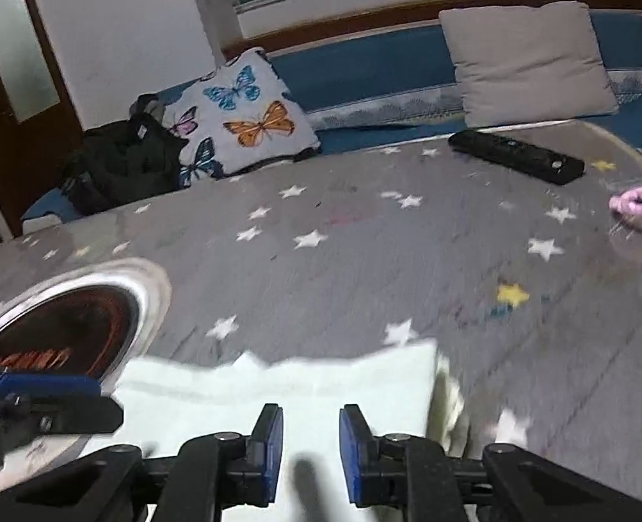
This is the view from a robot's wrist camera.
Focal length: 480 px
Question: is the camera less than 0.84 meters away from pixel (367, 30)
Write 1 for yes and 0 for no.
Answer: 0

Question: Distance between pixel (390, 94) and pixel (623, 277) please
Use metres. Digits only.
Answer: 1.68

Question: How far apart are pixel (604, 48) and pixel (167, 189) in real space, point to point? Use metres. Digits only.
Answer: 1.76

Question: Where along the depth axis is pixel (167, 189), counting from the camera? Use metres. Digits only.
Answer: 1.54

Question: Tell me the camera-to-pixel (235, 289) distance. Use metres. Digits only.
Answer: 0.37

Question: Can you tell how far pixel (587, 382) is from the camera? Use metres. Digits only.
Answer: 0.21

